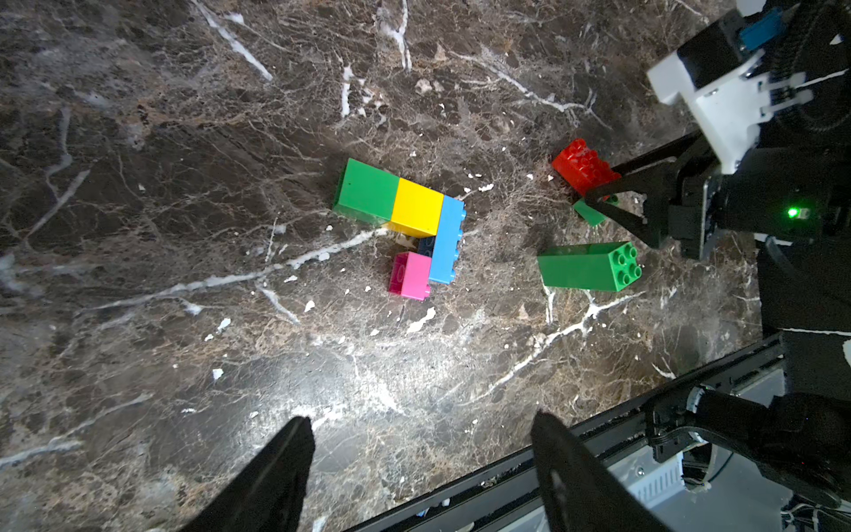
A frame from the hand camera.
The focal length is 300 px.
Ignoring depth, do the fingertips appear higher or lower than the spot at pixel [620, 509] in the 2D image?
In the 2D image, the fingertips appear higher than the spot at pixel [620, 509].
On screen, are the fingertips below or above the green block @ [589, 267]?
In the frame, the fingertips are below the green block @ [589, 267].
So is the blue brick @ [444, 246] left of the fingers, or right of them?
Looks like right.
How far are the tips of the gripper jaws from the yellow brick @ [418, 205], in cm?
15.6 centimetres, roughly.
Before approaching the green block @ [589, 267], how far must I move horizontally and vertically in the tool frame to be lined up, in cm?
The gripper should go 15.1 centimetres to the right and 3.6 centimetres down.
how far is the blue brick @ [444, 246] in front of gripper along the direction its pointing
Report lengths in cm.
15.0 centimetres forward.
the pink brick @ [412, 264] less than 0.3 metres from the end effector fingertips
yes
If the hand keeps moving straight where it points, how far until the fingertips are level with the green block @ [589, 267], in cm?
Looks like 16.7 centimetres.
